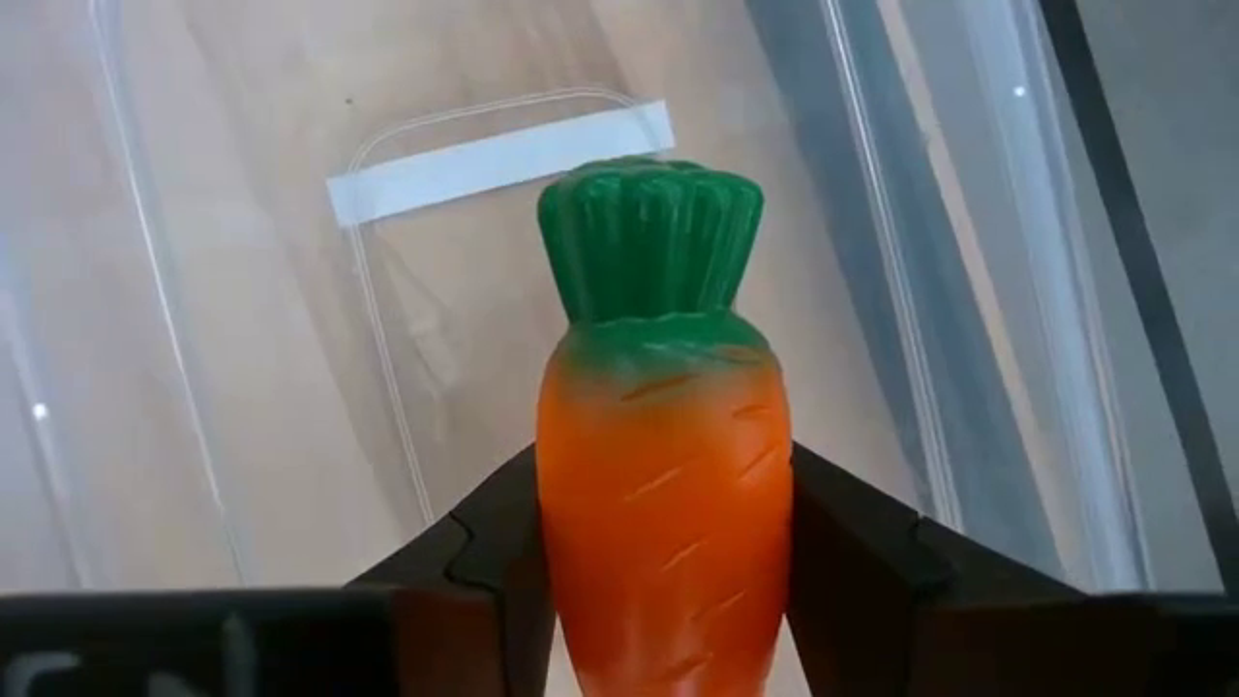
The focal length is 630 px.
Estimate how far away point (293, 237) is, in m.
0.149
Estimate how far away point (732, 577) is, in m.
0.080
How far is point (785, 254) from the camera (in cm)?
16.9
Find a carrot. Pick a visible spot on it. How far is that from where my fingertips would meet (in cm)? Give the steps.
Where the fingertips would meet: pixel (675, 461), depth ~ 10.9 cm
Carrot: pixel (664, 432), depth ~ 7.8 cm
Forward = object depth - fingertip depth = 7.8 - 10.9 = -3.1 cm
Right of the fingertips ~ -0.4 cm
Down from the fingertips ~ -0.9 cm
Total distance = sqrt(forward**2 + right**2 + down**2) = sqrt((-3.1)**2 + (-0.4)**2 + (-0.9)**2) = 3.3 cm
